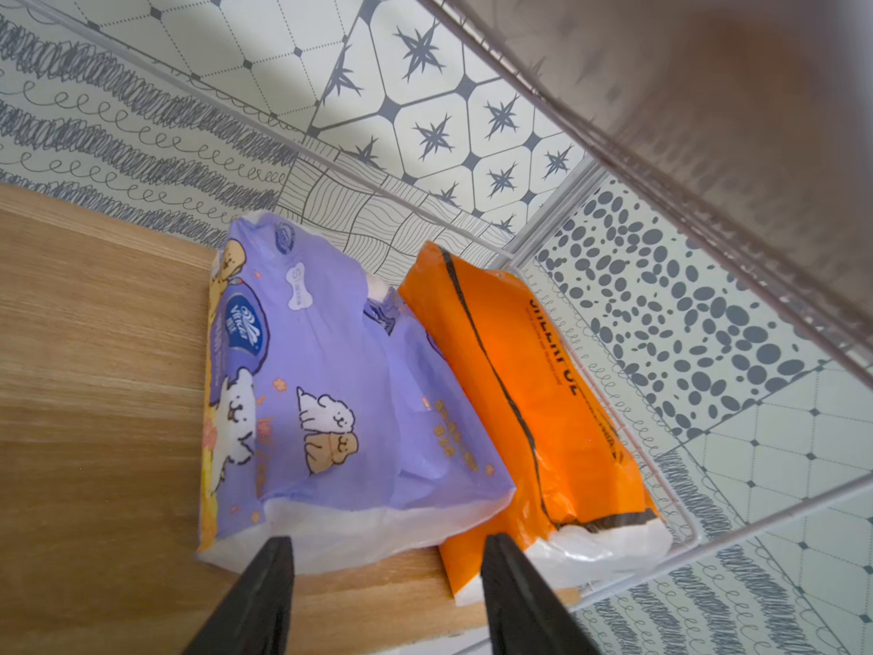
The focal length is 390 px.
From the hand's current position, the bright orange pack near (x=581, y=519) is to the right.
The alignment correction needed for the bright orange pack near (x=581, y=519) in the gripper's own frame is 6.9 cm to the right and 2.8 cm down.
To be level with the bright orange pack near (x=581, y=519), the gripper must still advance 3.3 cm.
